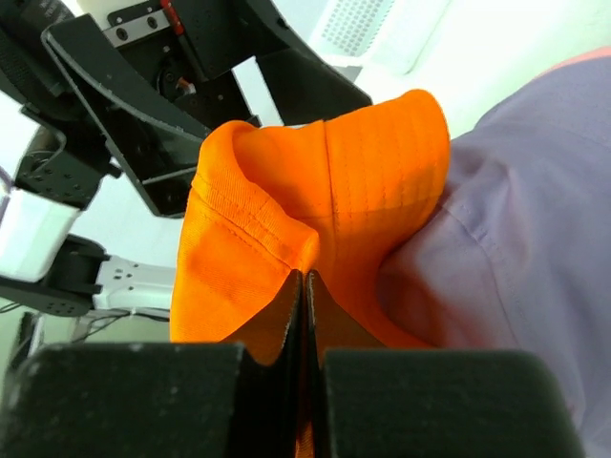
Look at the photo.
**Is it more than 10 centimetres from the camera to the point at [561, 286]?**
Yep.

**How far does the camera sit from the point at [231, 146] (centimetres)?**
It's 14.8 centimetres away.

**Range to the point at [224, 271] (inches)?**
5.9 inches from the camera.

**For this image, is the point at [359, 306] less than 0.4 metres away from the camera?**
Yep.

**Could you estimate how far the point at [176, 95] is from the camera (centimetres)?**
It's 22.7 centimetres away.

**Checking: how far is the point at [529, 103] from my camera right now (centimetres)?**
20.9 centimetres.

